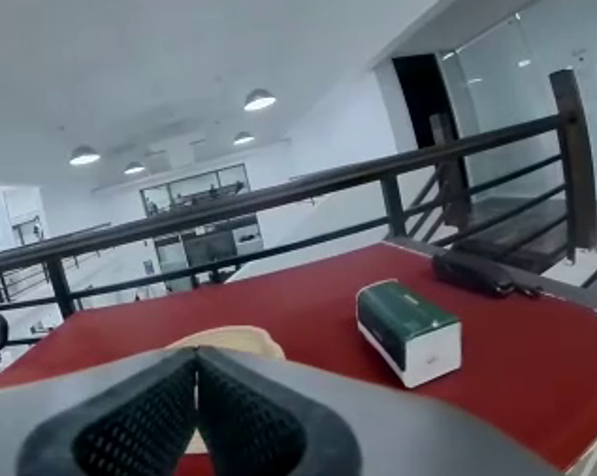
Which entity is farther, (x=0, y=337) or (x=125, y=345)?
(x=125, y=345)

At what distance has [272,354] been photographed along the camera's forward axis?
1.243 ft

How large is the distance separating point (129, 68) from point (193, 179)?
4.347 m

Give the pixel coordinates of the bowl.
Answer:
(228, 343)

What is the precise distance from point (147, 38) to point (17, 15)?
1.770 m

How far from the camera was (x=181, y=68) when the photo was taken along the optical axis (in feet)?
13.063

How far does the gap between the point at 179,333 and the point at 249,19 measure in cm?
452.6

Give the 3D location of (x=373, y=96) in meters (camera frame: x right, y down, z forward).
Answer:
(1.176, -1.972, 3.954)

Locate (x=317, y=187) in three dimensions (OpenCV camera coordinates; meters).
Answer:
(0.075, -0.191, 1.097)

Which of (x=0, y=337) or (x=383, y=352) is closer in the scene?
(x=0, y=337)

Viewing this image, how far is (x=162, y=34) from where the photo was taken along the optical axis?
301.0 centimetres

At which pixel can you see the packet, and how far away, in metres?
(409, 328), 0.380 metres

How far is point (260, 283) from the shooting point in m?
0.903

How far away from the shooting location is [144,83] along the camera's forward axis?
3.894m

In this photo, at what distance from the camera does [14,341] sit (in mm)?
830

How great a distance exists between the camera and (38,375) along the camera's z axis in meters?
0.421

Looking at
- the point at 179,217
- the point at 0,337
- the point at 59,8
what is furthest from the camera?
the point at 59,8

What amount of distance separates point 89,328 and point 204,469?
0.639m

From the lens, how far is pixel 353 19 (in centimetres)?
306.6
